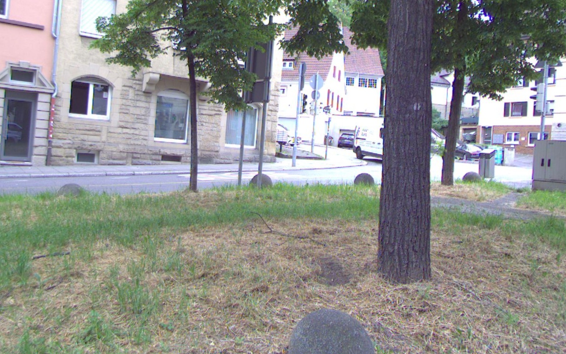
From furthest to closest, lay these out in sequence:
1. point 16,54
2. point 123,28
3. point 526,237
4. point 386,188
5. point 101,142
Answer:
point 101,142 → point 16,54 → point 123,28 → point 526,237 → point 386,188

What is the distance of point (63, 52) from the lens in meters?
15.8

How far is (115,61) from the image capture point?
7496 millimetres

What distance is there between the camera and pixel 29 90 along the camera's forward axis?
15.5 meters

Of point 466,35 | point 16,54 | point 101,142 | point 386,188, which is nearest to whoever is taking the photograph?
point 386,188

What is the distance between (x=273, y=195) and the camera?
27.1ft

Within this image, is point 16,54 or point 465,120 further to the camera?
point 465,120

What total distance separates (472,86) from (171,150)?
38.5 feet

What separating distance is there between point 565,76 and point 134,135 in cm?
4253

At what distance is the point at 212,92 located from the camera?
8534 millimetres

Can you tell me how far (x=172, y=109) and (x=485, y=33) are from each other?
12.5 metres

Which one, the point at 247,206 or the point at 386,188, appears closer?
the point at 386,188

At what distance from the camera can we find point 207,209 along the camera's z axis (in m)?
6.71

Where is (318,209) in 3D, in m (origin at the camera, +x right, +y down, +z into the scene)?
(0.48, 0.43, 6.74)

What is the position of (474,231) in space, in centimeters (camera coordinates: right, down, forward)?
(238, 64, 624)

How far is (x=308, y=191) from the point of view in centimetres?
938

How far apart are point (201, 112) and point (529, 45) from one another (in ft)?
40.2

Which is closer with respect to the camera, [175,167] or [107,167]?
[107,167]

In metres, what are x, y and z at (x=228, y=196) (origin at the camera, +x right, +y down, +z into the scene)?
(-0.94, 0.32, 7.87)

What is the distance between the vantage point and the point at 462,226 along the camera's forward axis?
652 centimetres

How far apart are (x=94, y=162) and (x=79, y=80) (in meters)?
5.67

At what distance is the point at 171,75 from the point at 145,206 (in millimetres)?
12493

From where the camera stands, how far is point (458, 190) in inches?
456
